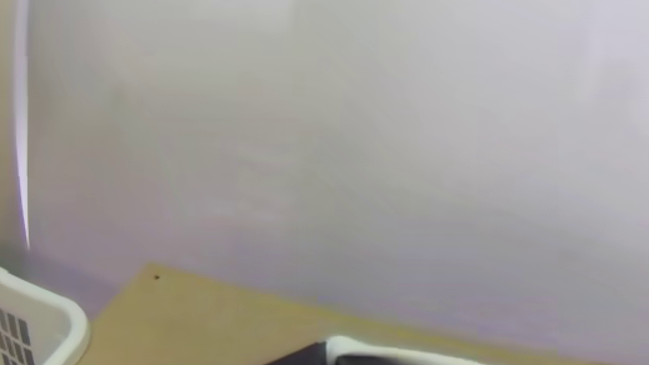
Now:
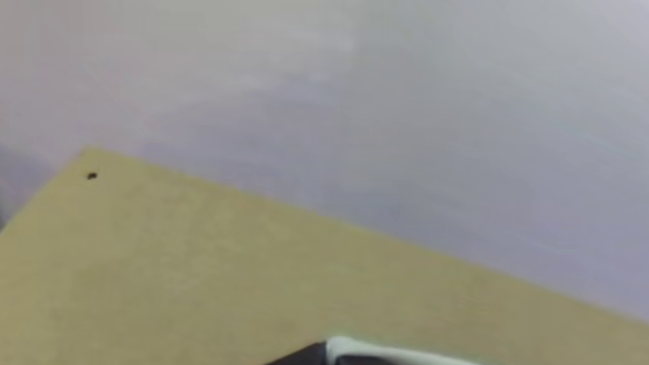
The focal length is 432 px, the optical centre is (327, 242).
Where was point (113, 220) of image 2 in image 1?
[176, 298]
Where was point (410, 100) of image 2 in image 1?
[325, 235]
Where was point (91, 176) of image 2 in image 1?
[156, 278]
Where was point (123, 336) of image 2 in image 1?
[191, 343]
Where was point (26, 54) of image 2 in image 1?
[82, 197]
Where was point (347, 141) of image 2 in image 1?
[292, 261]
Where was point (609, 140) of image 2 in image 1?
[445, 243]
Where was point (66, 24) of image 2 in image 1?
[116, 182]
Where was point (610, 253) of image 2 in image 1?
[467, 312]
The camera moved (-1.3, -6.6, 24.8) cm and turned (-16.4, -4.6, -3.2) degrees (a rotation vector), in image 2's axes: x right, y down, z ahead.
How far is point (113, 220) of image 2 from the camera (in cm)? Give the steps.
Same point in image 1: (176, 298)
Lens distortion: too large to triangulate
Depth by eye ≈ 21.2 cm
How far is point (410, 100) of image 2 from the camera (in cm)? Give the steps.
Same point in image 1: (325, 235)
Lens distortion: too large to triangulate
Depth by eye ≈ 30.3 cm
